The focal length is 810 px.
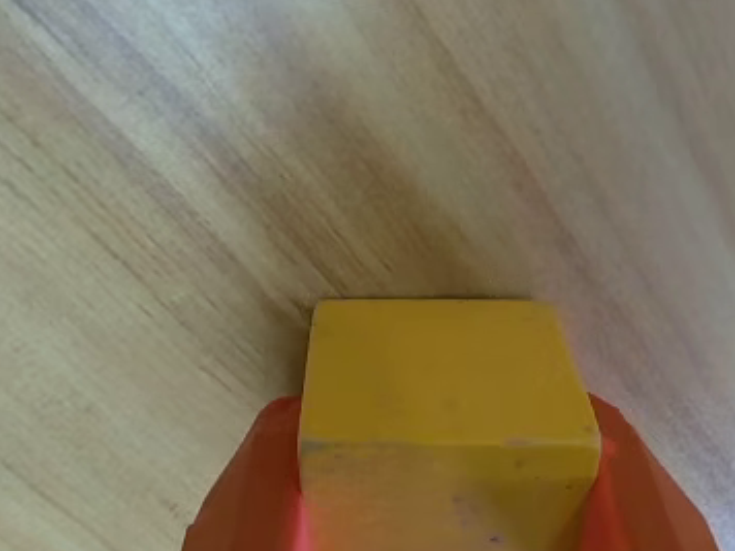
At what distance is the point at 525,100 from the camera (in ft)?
0.403

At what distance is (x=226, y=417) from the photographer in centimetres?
15.0

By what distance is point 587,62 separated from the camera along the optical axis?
4.74 inches

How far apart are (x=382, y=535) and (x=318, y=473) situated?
1.5 centimetres

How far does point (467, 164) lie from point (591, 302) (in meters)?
0.034

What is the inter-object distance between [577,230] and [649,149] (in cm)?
1.6

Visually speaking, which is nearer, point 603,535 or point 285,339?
point 603,535

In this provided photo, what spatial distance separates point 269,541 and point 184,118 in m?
0.063

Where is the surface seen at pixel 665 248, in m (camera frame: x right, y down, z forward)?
(0.050, -0.004, 0.135)

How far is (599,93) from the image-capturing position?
0.402ft

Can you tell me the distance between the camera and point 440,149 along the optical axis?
0.126m

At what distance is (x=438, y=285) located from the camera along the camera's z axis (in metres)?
0.137

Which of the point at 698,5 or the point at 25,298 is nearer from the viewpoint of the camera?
the point at 698,5

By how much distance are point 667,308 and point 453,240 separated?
4.1cm

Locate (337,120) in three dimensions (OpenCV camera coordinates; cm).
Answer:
(-0.4, -2.3, 12.4)

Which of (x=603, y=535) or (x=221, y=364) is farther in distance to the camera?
(x=221, y=364)

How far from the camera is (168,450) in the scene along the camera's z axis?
15.3 cm

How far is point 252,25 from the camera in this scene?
11.8 cm

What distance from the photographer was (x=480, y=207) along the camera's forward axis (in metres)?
0.131

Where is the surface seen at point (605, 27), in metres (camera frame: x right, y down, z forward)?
(0.034, -0.035, 0.118)

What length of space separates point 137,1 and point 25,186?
3.4 cm
